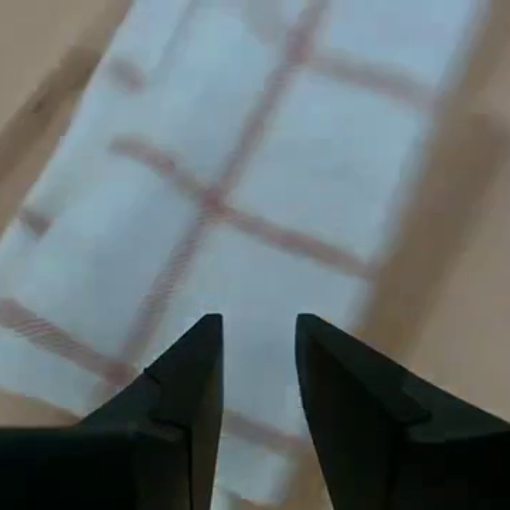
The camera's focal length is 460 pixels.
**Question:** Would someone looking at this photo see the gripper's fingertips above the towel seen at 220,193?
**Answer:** No.

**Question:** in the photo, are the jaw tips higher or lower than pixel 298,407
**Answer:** Higher.

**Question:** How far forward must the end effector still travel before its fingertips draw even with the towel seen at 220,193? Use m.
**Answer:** 0.051 m.

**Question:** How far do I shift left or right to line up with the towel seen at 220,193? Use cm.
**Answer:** Left by 1.1 cm.

